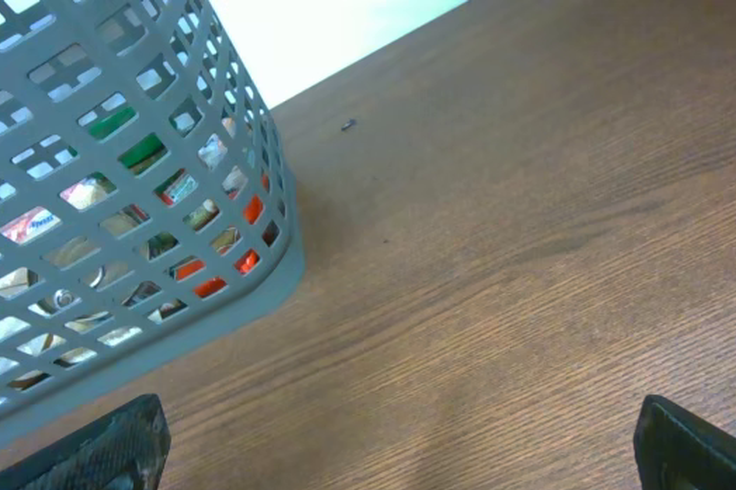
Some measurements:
Q: What is the depth value of the basket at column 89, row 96? Reply in plain English.
A: 20.7 centimetres.
Q: How much should the hand move in the plane at right angles to the fingers to point right at the basket? Reply in plain English.
A: Needs 14.6 centimetres left and 5.0 centimetres up to point at the basket.
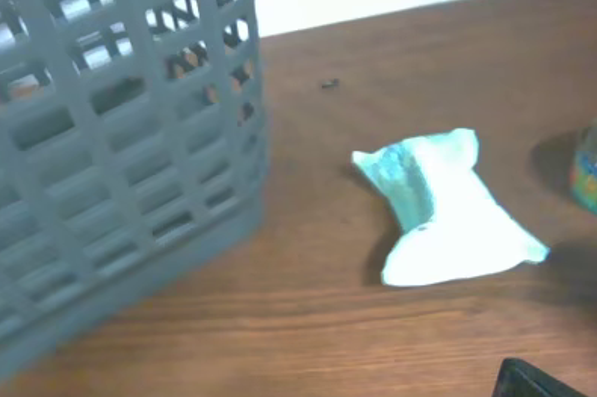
Q: What is the depth value of the basket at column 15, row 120? Reply in plain English.
A: 20.2 centimetres.
Q: How much should the hand move in the plane at right angles to the fingers to point right at the basket? Reply in plain English.
A: Needs 9.6 centimetres left and 1.9 centimetres up to point at the basket.
